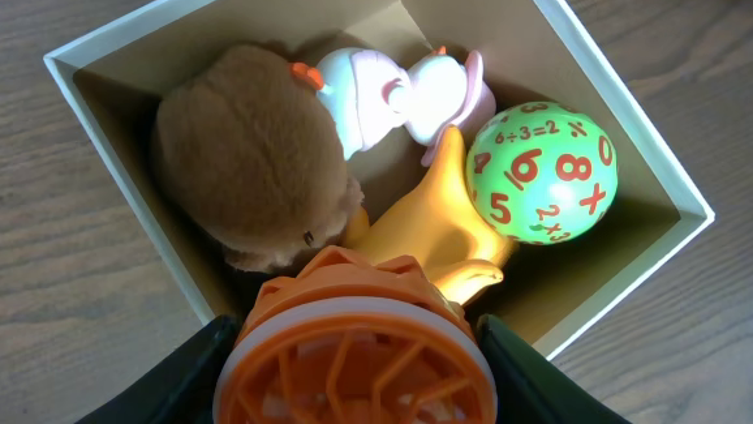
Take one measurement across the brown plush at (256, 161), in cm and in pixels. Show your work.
Physical size ≈ 7.3 cm
Edge pixels: (189, 213), (325, 110)
Size in pixels = √((325 − 189)² + (213 − 110)²) = 171 px
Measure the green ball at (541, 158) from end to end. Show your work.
Physical size ≈ 6.1 cm
Edge pixels: (541, 102), (541, 243)
Size in pixels = 243 − 102 = 141 px
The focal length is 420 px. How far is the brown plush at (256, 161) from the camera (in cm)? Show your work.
Distance from the camera = focal length × physical size / size in pixels = 420 × 7.3 / 171 = 17.9 cm
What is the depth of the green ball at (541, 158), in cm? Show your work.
Distance from the camera = focal length × physical size / size in pixels = 420 × 6.1 / 141 = 18.2 cm
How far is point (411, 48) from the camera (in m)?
0.271
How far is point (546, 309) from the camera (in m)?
0.182
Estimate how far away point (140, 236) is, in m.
0.234
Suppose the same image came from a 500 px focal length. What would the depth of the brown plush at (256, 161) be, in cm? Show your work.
Distance from the camera = focal length × physical size / size in pixels = 500 × 7.3 / 171 = 21.3 cm
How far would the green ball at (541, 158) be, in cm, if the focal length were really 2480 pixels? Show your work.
Distance from the camera = focal length × physical size / size in pixels = 2480 × 6.1 / 141 = 107.3 cm
